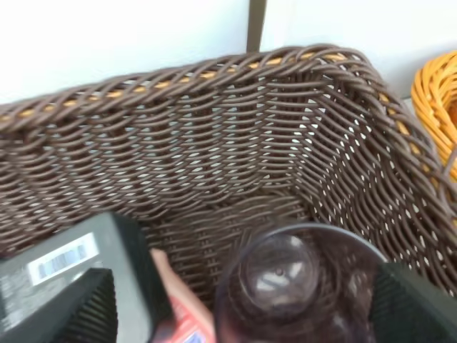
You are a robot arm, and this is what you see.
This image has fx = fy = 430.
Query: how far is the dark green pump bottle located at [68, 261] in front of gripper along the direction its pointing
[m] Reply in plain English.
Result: Projected onto the approach axis, the distance from the fingertips to the dark green pump bottle located at [68, 261] comes to 0.060 m.
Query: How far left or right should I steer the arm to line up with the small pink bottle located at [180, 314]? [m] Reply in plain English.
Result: The lateral shift required before the jaws line up with the small pink bottle located at [180, 314] is 0.029 m to the left.
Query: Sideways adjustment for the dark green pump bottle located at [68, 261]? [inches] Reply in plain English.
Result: I need to move sideways to line up with the dark green pump bottle located at [68, 261], and the move is 3.0 in to the left.
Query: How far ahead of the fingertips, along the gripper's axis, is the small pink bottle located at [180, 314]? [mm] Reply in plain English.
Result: Projected onto the approach axis, the distance from the fingertips to the small pink bottle located at [180, 314] comes to 69 mm.
